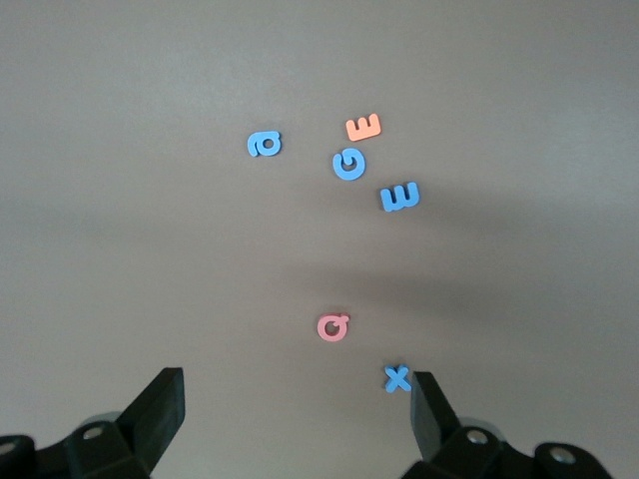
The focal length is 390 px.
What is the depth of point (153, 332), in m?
0.457
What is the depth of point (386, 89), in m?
0.379
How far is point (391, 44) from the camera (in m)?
0.369
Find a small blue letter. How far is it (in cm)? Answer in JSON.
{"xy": [258, 140], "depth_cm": 39.1}
